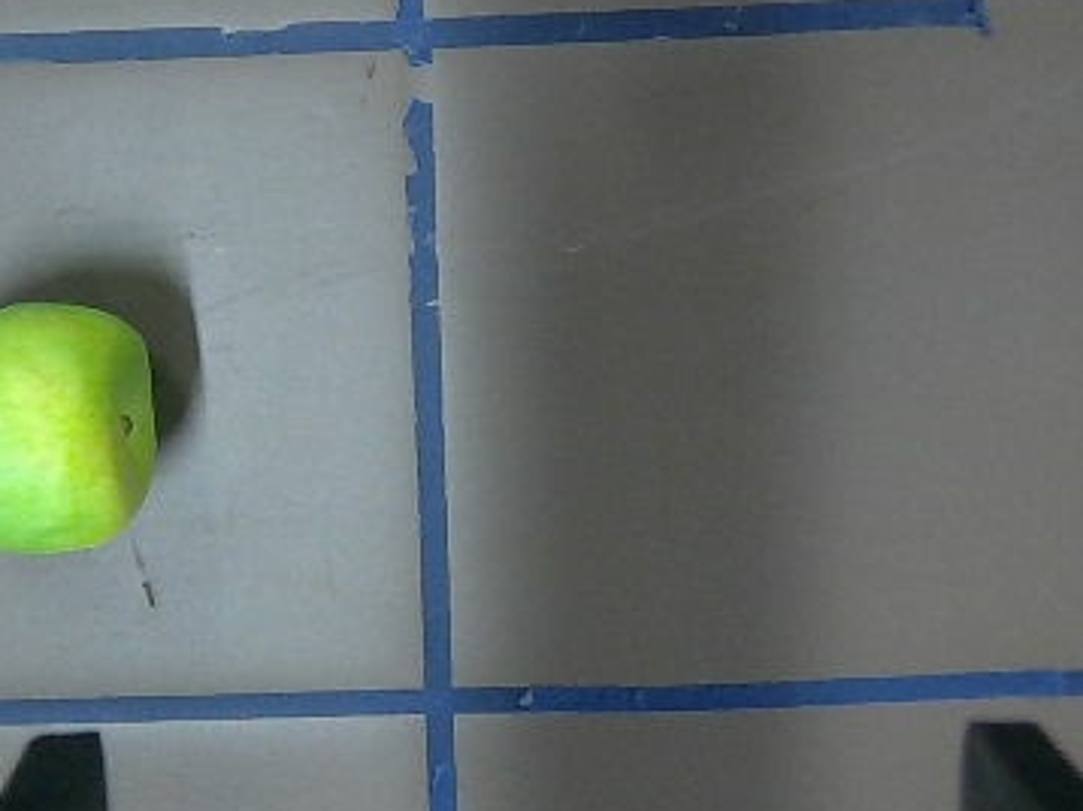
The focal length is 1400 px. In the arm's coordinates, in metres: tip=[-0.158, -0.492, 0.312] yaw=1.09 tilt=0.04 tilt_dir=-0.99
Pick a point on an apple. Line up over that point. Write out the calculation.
Apple: pixel (28, 413)
Going straight down, the gripper lands at: (478, 284)
Error right in the image ≈ -0.134 m
Error up in the image ≈ -0.025 m
Image right, in the arm's axes = (cos(yaw), sin(yaw)) = (cos(1.09), sin(1.09)) = (0.462, 0.887)
Image up, in the arm's axes = (-sin(yaw), cos(yaw)) = (-0.887, 0.462)
Move = error right × image right + error up × image up = -0.134 × (0.462, 0.887) + (-0.025) × (-0.887, 0.462) = (-0.040, -0.130) m
Goal = tip + move = (-0.158, -0.492) + (-0.040, -0.130) = (-0.198, -0.622) m
Distance to move = √((-0.040)² + (-0.130)²) = 0.136 m
Lined up to begin with (within 0.02 m)? 0.136 ≥ 0.02, so no
